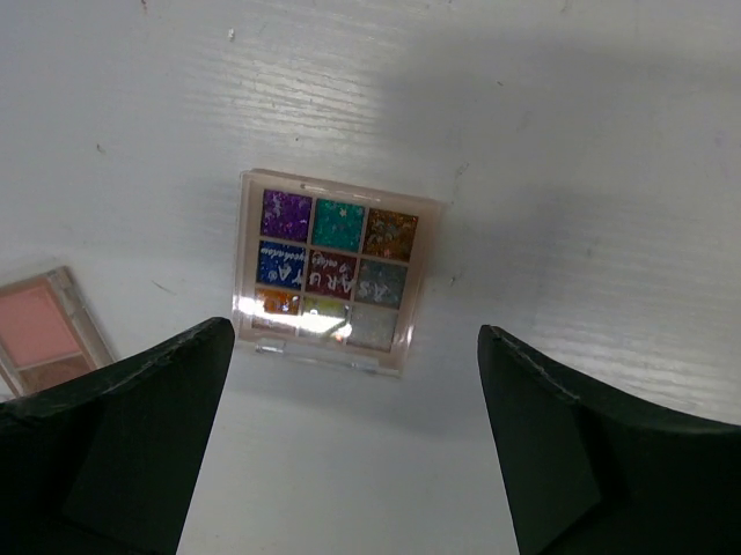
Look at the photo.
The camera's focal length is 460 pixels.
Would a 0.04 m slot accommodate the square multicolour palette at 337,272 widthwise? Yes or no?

No

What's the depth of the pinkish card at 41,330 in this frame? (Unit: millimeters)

~188 mm

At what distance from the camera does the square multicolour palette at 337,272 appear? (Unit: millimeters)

~174 mm

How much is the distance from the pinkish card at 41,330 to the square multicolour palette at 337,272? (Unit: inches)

~5.1 in

